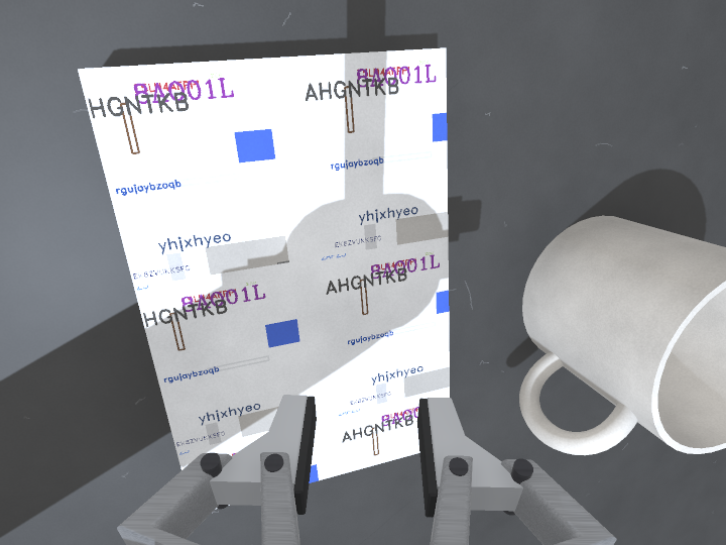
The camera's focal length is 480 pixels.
the book @ [285, 242] range from camera:
18.7 cm
closer to camera (pixel [96, 412] vs pixel [685, 324]):
pixel [685, 324]
closer one (the mug @ [627, 332], pixel [561, 133]):
the mug @ [627, 332]
pixel [674, 45] camera distance:
24.1 cm
relative depth pixel [618, 507] wrt pixel [198, 403]:
15.2 cm
the book @ [285, 242]–the mug @ [627, 332] distance:
14.5 cm
pixel [346, 251] camera distance:
19.5 cm
